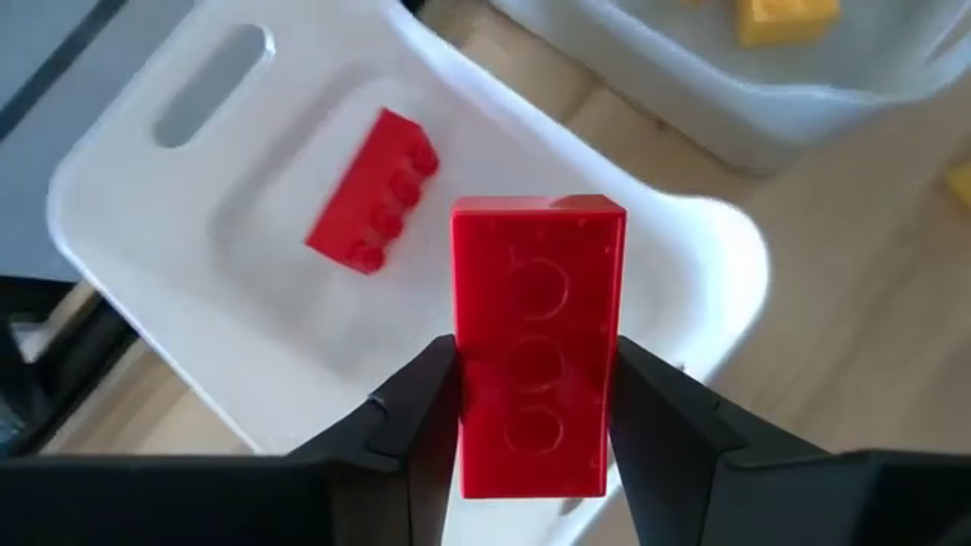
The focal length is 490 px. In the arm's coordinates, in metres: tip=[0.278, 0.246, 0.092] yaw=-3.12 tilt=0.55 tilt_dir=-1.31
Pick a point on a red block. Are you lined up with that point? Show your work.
Red block: pixel (537, 244)
Going straight down, the gripper lands at: (534, 363)
Error right in the picture ≈ 0.002 m
Error up in the picture ≈ 0.021 m
Picture right, in the arm's axes = (cos(yaw), sin(yaw)) = (cos(-3.12), sin(-3.12)) = (-1.000, -0.022)
Picture up, in the arm's axes = (-sin(yaw), cos(yaw)) = (0.022, -1.000)
Move = error right × picture right + error up × picture up = 0.002 × (-1.000, -0.022) + 0.021 × (0.022, -1.000) = (-0.002, -0.021) m
New position = tip + move = (0.278, 0.246) + (-0.002, -0.021) = (0.276, 0.225) m
Length of the move = √((-0.002)² + (-0.021)²) = 0.021 m
Lined up (within 0.02 m)? 0.021 ≥ 0.02, so no
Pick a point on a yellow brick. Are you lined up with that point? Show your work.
Yellow brick: pixel (777, 21)
Going straight down, the gripper lands at: (534, 363)
Error right in the picture ≈ 0.097 m
Error up in the picture ≈ 0.138 m
Picture right, in the arm's axes = (cos(yaw), sin(yaw)) = (cos(-3.12), sin(-3.12)) = (-1.000, -0.022)
Picture up, in the arm's axes = (-sin(yaw), cos(yaw)) = (0.022, -1.000)
Move = error right × picture right + error up × picture up = 0.097 × (-1.000, -0.022) + 0.138 × (0.022, -1.000) = (-0.094, -0.140) m
New position = tip + move = (0.278, 0.246) + (-0.094, -0.140) = (0.184, 0.106) m
Length of the move = √((-0.094)² + (-0.140)²) = 0.169 m
Lined up (within 0.02 m)? 0.169 ≥ 0.02, so no
